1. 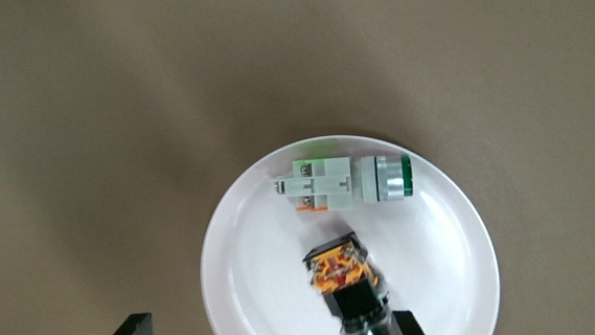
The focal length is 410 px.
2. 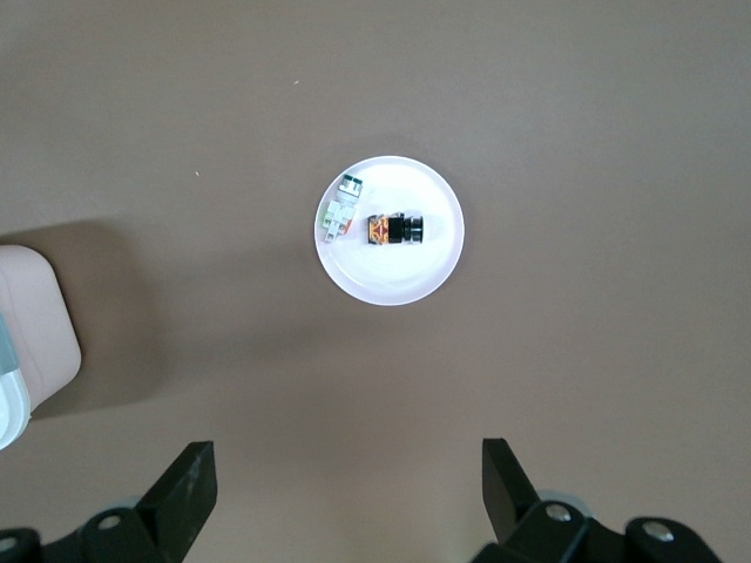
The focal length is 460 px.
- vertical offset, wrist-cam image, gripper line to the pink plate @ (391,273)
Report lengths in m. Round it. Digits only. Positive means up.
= 0.02
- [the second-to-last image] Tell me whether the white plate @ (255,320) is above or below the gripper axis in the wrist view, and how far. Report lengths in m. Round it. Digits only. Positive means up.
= -0.06
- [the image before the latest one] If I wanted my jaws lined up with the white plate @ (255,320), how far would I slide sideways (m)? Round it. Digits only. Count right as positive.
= -0.02
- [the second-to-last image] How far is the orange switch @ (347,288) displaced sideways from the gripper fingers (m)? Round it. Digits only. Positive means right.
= 0.04
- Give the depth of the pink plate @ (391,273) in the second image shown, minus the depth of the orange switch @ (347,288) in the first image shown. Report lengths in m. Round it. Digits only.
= 0.34
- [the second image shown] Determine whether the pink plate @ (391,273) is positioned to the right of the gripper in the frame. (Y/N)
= Y
